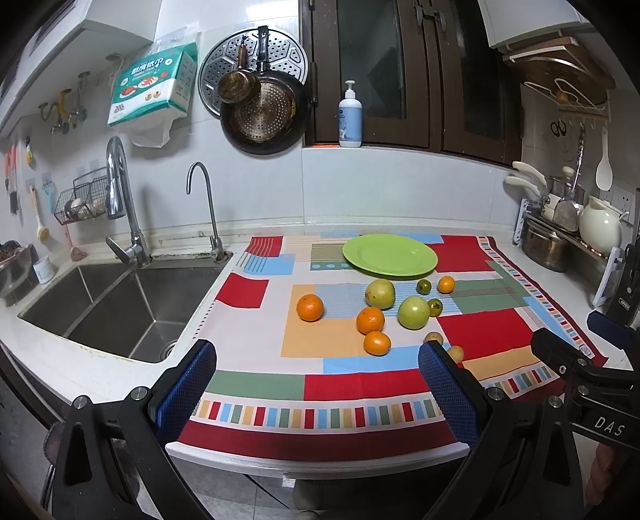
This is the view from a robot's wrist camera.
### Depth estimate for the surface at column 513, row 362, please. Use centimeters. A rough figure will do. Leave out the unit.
25

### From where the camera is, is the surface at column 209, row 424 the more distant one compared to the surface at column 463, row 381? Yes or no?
Yes

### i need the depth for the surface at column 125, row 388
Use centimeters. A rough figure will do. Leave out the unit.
23

